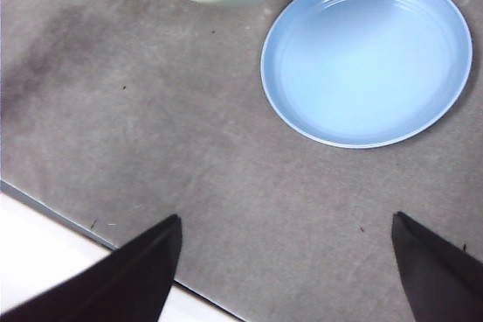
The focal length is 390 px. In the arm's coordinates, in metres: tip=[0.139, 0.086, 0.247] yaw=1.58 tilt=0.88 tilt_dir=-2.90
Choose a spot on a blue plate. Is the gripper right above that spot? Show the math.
Blue plate: at (365, 63)
Where the gripper would land: (361, 293)
Gap right in the picture ≈ 0.023 m
Gap up in the picture ≈ 0.215 m
Picture right, in the arm's axes = (cos(yaw), sin(yaw)) = (cos(1.58), sin(1.58)) = (-0.009, 1.000)
Picture up, in the arm's axes = (-sin(yaw), cos(yaw)) = (-1.000, -0.009)
Move = gap right · picture right + gap up · picture up = 0.023 · (-0.009, 1.000) + 0.215 · (-1.000, -0.009) = (-0.215, 0.021) m
Goal = tip + move = (0.139, 0.086) + (-0.215, 0.021) = (-0.076, 0.107) m
Length of the move = √((-0.215)² + 0.021²) = 0.216 m
Lined up (within 0.02 m)? 0.216 ≥ 0.02, so no
